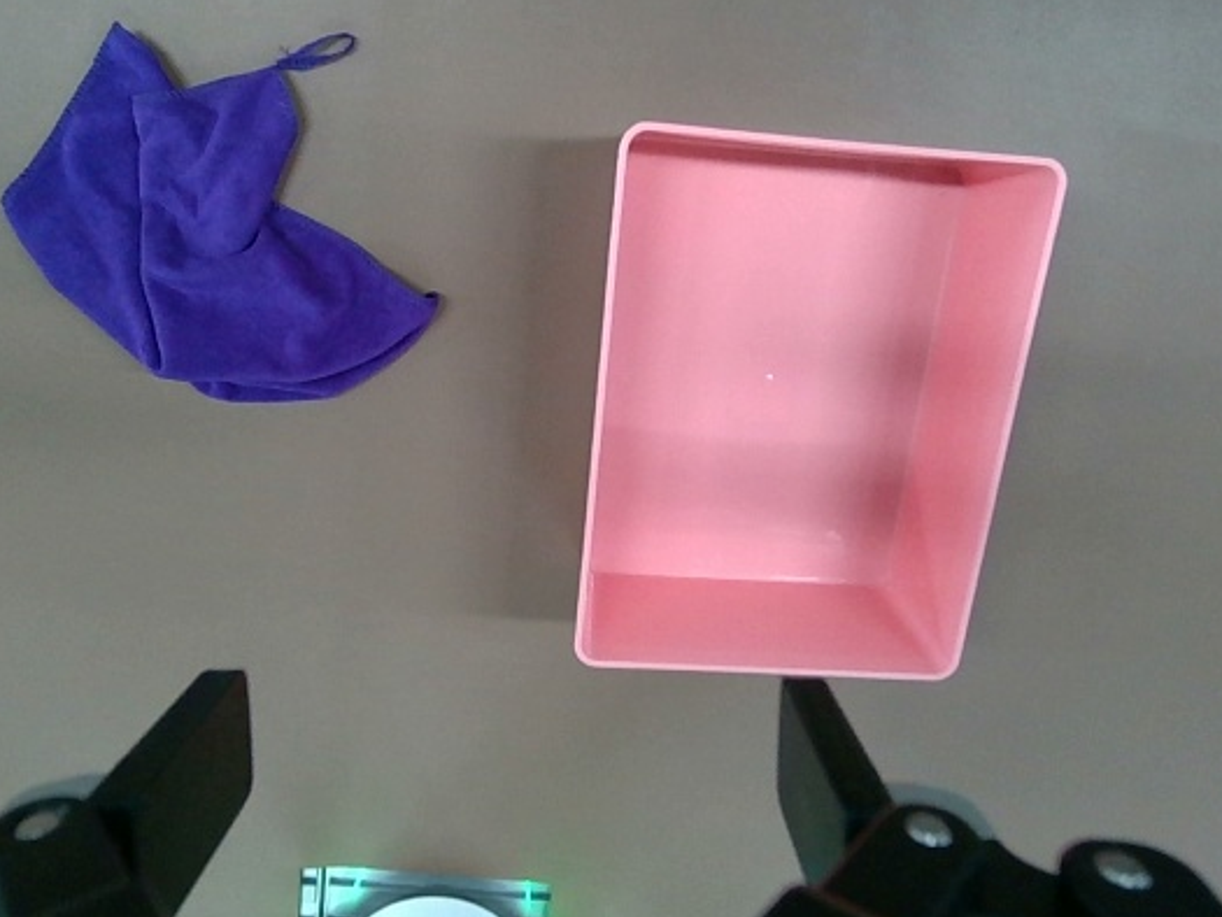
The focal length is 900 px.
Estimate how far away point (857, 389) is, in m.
0.605
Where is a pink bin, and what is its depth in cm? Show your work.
Position in the image: (822, 303)
Edges: (599, 391), (1009, 429)
Apparent span = sqrt((1009 - 599)**2 + (429 - 391)**2) = 412 px
Physical span ~ 24.9 cm
Distance = focal length * physical span / apparent span = 900 * 24.9 / 412 = 54.4 cm
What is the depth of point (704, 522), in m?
0.628
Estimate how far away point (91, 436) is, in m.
0.592
